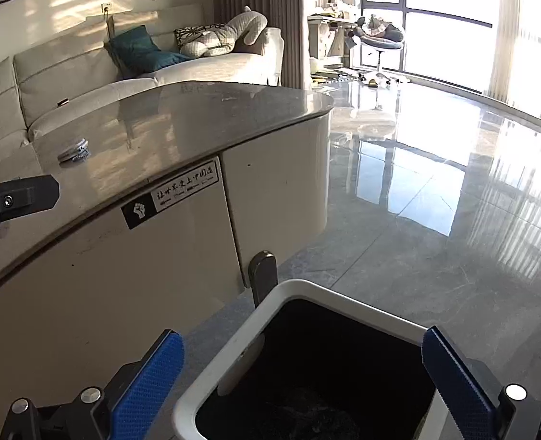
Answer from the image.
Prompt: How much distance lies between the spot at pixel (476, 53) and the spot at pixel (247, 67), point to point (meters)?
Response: 2.649

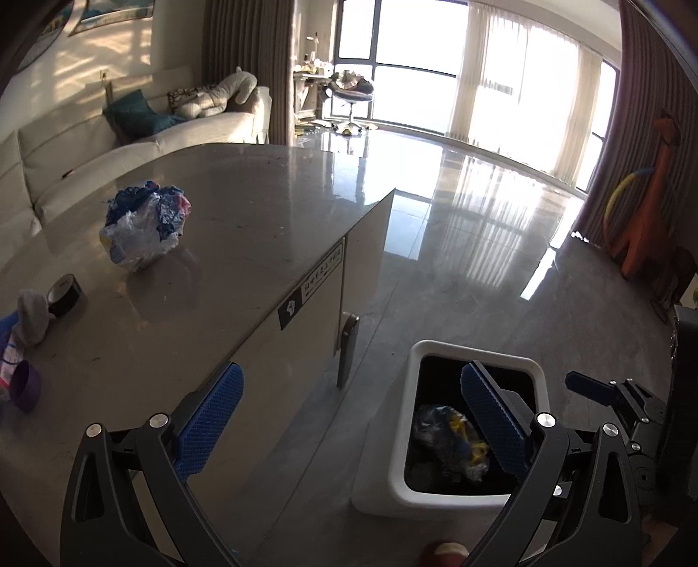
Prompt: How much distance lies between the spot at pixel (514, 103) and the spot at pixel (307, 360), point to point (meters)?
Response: 3.603

